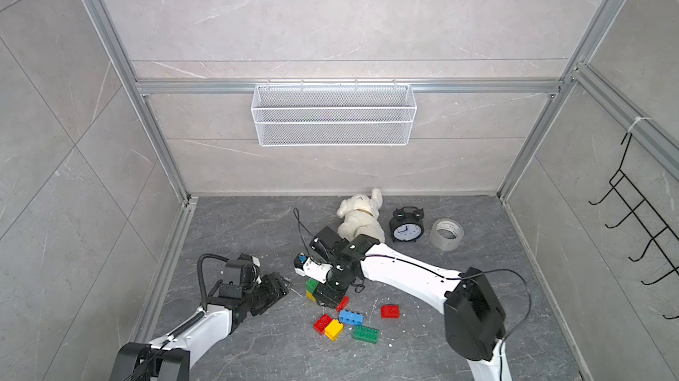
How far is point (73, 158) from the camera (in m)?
0.738
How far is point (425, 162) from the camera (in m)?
1.160
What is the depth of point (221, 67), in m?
0.908
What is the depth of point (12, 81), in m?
0.600
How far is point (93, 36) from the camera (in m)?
0.805
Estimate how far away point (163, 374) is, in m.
0.440
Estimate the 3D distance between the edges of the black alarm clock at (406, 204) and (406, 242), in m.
0.130
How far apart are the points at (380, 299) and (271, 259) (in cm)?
35.7
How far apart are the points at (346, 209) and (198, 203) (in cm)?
55.1
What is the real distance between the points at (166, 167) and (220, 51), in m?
0.447
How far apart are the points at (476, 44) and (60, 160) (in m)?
1.015
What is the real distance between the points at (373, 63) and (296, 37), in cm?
21.4
